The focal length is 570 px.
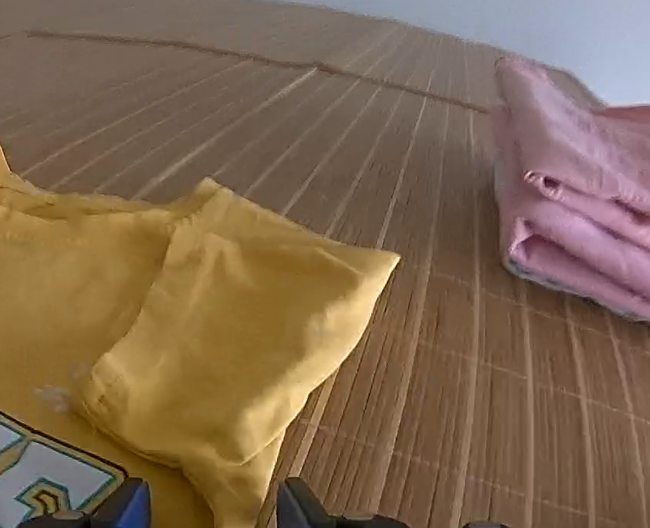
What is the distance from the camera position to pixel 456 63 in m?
0.970

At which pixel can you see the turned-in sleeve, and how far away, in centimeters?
(246, 325), 22.1 centimeters

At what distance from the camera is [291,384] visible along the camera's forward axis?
19.0 centimetres

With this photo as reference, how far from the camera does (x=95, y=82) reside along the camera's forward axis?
0.525 metres

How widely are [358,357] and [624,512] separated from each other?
0.127 metres

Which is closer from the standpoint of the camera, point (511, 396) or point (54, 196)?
point (511, 396)

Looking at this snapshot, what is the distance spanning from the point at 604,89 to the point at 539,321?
58.34 inches

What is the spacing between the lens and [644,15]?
4.396 feet

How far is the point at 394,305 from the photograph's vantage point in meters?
0.269

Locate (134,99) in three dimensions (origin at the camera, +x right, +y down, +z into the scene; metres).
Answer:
(-0.165, -0.153, 0.484)

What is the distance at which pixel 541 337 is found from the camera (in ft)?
0.886

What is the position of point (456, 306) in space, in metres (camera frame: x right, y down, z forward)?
(0.065, 0.019, 0.279)

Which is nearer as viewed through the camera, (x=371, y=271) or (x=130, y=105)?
(x=371, y=271)

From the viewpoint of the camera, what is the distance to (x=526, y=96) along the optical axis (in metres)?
0.347

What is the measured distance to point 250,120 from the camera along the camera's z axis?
18.43 inches

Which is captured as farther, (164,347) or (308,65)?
(308,65)

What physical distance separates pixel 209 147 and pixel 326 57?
43.5 centimetres

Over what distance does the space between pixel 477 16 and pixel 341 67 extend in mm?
936
